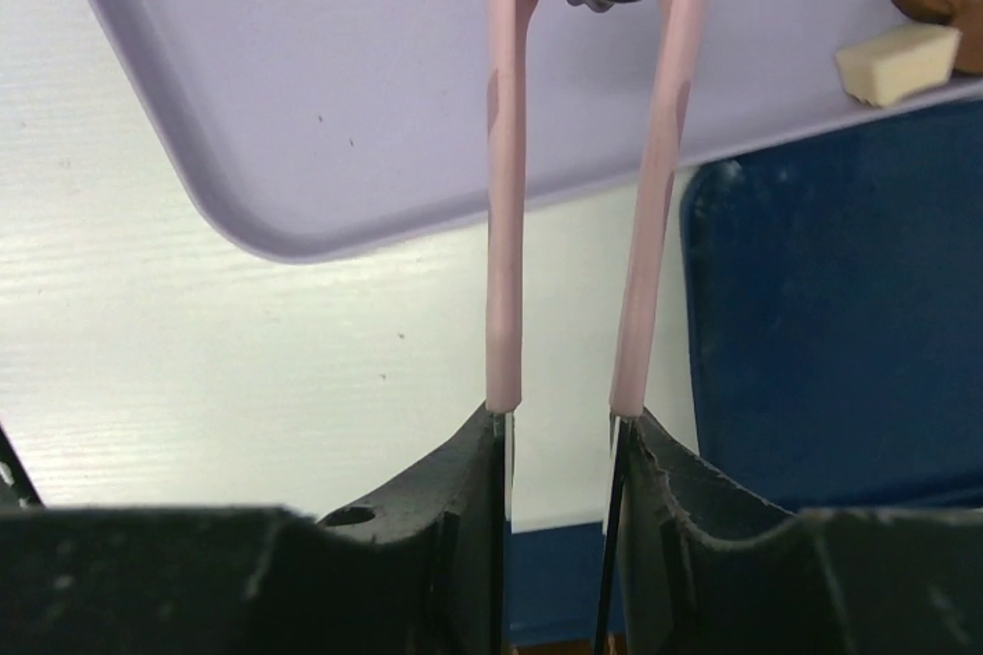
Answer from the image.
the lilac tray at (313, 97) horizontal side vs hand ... Left
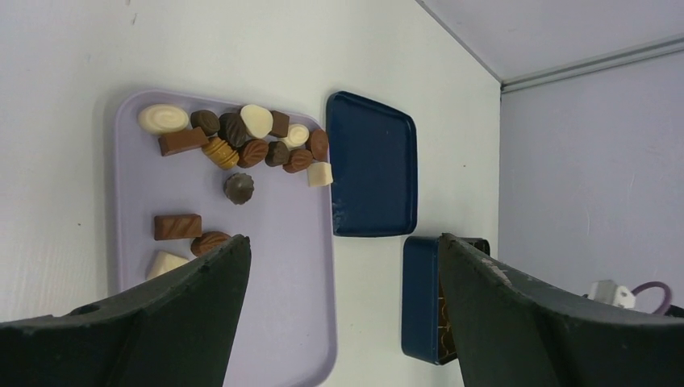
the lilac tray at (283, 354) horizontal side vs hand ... Left
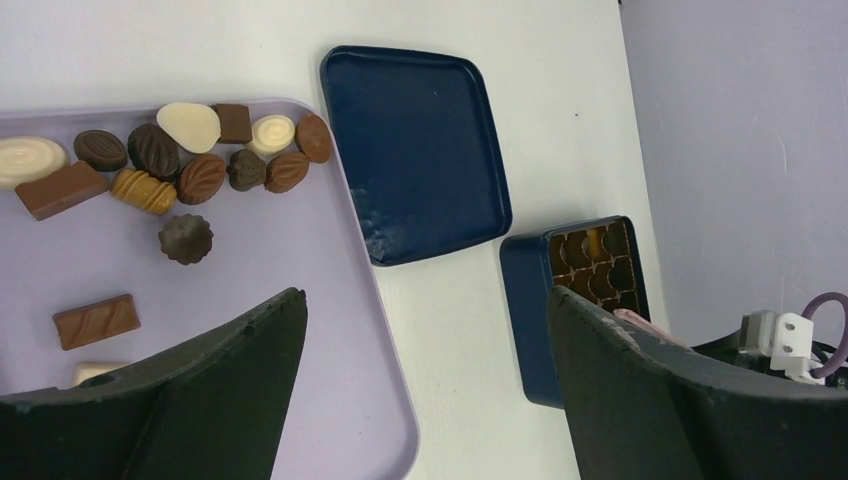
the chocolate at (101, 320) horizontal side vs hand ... Left
